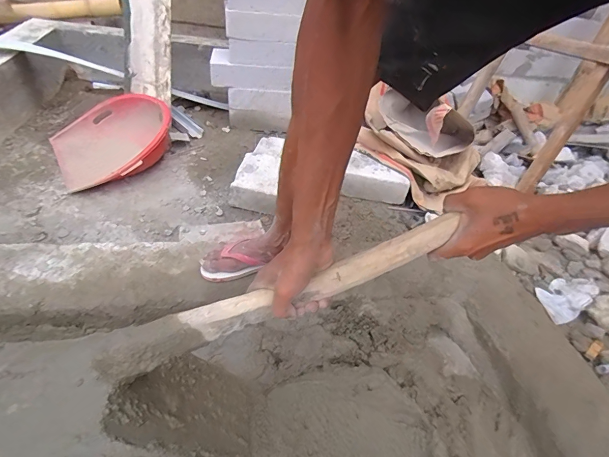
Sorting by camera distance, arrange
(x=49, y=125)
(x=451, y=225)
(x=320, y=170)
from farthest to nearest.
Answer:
(x=49, y=125) → (x=451, y=225) → (x=320, y=170)

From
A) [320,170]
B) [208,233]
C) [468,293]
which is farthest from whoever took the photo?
[208,233]

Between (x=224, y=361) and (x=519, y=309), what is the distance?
2.347 feet

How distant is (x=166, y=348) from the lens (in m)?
0.440

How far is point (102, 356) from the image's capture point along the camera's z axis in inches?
16.70

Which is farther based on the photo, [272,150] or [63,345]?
[272,150]

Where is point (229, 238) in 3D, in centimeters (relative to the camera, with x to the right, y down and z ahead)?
(-22.0, 3.0, 102.6)

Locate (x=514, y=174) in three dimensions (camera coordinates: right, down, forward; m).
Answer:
(0.854, -0.220, 1.425)

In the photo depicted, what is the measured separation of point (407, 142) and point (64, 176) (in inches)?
47.69

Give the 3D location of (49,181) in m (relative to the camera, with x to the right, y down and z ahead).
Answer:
(-0.830, -0.151, 1.141)

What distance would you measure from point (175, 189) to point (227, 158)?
0.283 meters

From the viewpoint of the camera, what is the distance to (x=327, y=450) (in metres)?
0.586

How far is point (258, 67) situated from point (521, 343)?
1.288 meters

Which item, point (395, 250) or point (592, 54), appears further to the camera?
point (592, 54)

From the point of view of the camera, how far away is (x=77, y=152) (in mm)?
1251

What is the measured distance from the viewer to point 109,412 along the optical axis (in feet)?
1.373

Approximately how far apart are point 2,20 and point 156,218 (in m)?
1.395

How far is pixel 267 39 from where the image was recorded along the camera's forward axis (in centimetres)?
135.7

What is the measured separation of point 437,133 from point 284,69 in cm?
66.4

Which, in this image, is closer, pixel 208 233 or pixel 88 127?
pixel 208 233

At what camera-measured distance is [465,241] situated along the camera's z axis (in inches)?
15.89

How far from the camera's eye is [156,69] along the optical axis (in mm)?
1391

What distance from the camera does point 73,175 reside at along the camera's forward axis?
1.189m
